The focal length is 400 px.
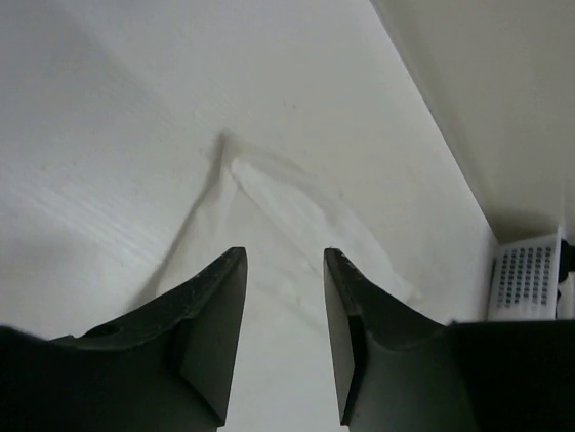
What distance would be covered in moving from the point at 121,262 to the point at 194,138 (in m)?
0.08

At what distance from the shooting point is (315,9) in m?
0.33

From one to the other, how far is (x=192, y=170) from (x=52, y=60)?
0.09m

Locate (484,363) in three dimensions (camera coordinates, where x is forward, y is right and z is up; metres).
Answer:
(0.032, 0.016, -0.012)

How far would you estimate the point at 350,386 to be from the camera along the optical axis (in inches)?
3.32

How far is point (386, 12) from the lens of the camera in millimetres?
421

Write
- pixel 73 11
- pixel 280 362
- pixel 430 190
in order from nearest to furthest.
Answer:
1. pixel 73 11
2. pixel 280 362
3. pixel 430 190

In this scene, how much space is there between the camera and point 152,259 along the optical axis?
0.22m

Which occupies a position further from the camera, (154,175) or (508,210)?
(508,210)

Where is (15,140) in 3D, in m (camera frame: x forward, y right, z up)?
(0.175, -0.119, 0.033)

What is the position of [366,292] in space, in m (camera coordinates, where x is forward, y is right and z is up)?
(0.098, 0.019, -0.019)

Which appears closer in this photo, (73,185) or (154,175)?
(73,185)

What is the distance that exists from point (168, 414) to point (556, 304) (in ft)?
2.33

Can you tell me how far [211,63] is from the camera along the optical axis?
0.25m

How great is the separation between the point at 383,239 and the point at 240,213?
0.654ft

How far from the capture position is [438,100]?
1.676 ft

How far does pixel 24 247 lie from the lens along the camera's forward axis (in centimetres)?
17.8

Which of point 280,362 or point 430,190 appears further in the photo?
point 430,190

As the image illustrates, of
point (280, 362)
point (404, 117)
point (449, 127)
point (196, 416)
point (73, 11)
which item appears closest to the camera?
point (196, 416)

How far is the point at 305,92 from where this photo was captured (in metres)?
0.32

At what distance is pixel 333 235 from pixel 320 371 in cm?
11.6

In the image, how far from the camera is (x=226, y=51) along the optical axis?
0.26 metres

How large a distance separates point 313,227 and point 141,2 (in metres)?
0.20
